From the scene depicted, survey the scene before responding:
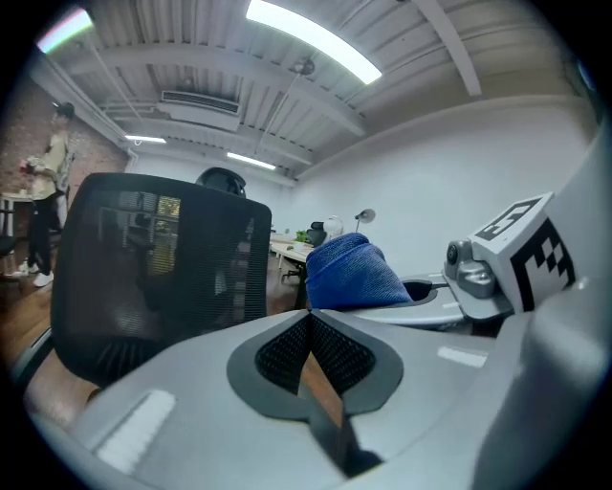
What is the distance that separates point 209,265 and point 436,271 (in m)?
1.678

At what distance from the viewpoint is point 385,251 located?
1.619 meters

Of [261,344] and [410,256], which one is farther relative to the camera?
[410,256]

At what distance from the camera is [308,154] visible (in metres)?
3.267

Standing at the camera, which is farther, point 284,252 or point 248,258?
point 284,252

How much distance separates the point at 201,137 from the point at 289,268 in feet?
13.992

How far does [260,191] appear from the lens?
453.9 centimetres

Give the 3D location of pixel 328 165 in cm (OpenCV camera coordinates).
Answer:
(48.6, -164.7, 292.2)

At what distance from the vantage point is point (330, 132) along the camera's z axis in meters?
2.456

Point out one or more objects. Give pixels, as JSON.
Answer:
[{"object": "person", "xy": [48, 202]}]

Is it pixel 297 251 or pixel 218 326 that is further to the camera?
pixel 297 251

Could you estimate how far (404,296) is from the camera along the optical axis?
10.3 centimetres

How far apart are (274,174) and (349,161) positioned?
2.542 metres

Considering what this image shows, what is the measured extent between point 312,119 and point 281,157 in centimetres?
185.8

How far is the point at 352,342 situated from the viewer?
0.223 feet

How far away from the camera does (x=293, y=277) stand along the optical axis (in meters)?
2.830

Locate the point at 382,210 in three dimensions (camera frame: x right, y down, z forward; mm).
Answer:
(990, -398, 1739)

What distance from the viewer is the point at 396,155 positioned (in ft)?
5.141
